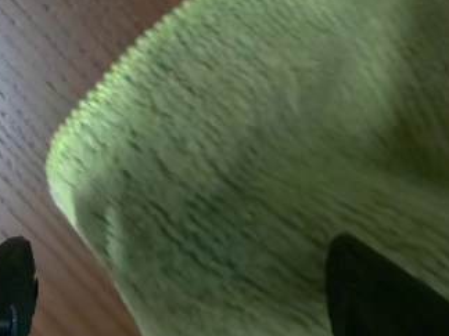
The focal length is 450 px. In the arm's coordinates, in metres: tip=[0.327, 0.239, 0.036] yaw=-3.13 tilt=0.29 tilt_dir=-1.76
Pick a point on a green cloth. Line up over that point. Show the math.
Green cloth: pixel (367, 94)
Where the gripper would land: (168, 221)
Gap right in the image ≈ 0.058 m
Gap up in the image ≈ 0.033 m
Image right, in the arm's axes = (cos(yaw), sin(yaw)) = (cos(-3.13), sin(-3.13)) = (-1.000, -0.012)
Image up, in the arm's axes = (-sin(yaw), cos(yaw)) = (0.012, -1.000)
Move = gap right × image right + gap up × image up = 0.058 × (-1.000, -0.012) + 0.033 × (0.012, -1.000) = (-0.058, -0.034) m
Target = tip + move = (0.327, 0.239) + (-0.058, -0.034) = (0.269, 0.205) m
Distance to move = √((-0.058)² + (-0.034)²) = 0.067 m
Lined up to begin with (within 0.02 m)? 0.067 ≥ 0.02, so no
